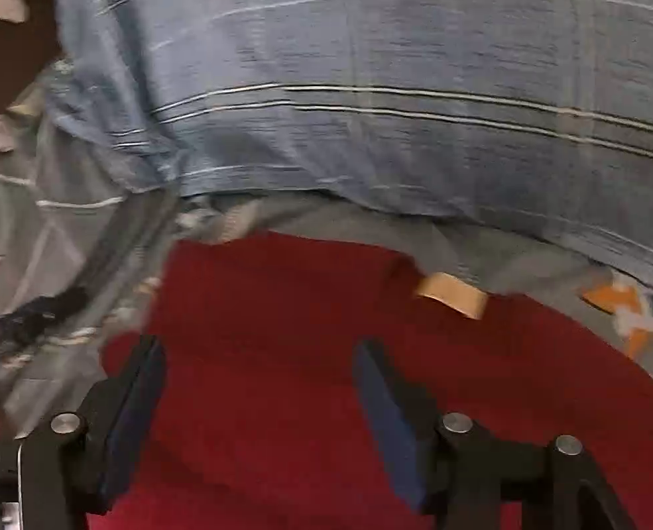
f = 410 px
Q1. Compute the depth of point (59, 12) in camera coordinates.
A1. I'd estimate 38.0 centimeters.

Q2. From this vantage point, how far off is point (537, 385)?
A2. About 19.3 centimeters.

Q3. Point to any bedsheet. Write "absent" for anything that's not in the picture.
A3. (34, 240)

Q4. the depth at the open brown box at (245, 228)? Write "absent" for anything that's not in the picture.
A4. absent

